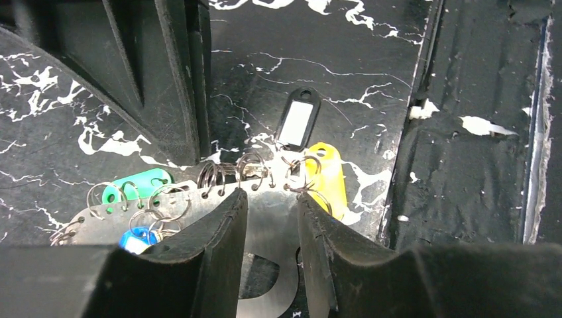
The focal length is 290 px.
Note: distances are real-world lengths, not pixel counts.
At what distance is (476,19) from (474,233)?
14.6 cm

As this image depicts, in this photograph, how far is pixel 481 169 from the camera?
166 mm

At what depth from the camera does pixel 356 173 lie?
6.83 inches

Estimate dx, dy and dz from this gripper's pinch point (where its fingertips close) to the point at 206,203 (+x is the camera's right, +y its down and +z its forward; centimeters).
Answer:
(-3.8, 0.6, 1.9)

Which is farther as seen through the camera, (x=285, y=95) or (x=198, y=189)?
(x=285, y=95)

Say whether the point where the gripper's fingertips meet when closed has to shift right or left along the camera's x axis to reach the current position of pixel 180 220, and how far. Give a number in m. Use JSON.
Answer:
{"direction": "left", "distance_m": 0.053}

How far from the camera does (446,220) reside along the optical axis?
161mm

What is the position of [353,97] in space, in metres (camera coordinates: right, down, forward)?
(0.051, -0.043, 0.189)

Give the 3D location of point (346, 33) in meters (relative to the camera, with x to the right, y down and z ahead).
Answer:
(0.051, -0.092, 0.204)

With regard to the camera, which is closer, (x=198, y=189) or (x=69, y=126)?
(x=198, y=189)

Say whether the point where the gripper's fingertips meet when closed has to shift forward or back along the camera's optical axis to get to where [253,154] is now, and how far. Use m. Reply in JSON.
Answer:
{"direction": "forward", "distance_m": 0.034}

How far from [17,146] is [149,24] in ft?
0.585

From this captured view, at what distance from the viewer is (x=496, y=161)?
0.166 m

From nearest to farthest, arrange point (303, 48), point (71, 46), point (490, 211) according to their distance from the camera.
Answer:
point (71, 46) → point (490, 211) → point (303, 48)

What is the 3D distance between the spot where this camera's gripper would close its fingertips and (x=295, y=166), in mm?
35

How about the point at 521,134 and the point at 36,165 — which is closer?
the point at 521,134

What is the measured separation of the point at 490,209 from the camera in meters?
0.159

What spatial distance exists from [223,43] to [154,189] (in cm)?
11.8

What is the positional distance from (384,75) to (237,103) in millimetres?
101

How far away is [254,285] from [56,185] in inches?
6.13

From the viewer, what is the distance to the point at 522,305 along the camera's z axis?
29 millimetres

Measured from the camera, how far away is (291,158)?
0.181 meters

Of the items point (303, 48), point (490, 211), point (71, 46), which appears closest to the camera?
point (71, 46)

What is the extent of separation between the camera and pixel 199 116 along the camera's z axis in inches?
6.02

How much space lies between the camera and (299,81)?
0.198 meters

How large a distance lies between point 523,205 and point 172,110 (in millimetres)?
191

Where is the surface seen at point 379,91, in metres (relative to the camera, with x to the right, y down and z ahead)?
(0.068, -0.046, 0.187)
